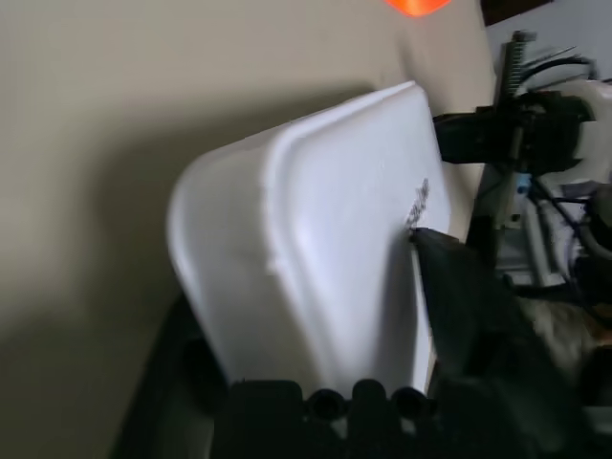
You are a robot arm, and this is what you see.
Q: Give me the depth of point (168, 328). (Unit: m)
A: Roughly 0.082 metres.
Q: Pick the nearer of point (371, 192) and point (178, 207).
A: Point (178, 207).
Q: Say whether point (490, 395) is located less than 0.2 metres from the camera that shot this. True or false?
A: True.
Q: Can you estimate how far point (178, 207) is from point (386, 286)? (Unit: m)
A: Roughly 0.061 metres.
